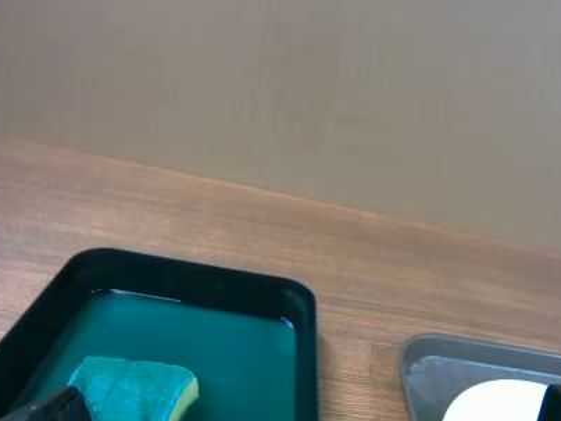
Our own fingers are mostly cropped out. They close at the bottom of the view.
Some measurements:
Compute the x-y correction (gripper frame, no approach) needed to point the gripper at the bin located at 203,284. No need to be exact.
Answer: 9 centimeters to the left, 11 centimeters down
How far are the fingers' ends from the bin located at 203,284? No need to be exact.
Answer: 27 centimeters
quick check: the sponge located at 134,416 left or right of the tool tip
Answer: left
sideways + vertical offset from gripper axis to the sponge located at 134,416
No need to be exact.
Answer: 9 centimeters to the left, 11 centimeters down
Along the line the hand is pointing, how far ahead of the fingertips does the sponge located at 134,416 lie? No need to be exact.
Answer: 10 centimeters
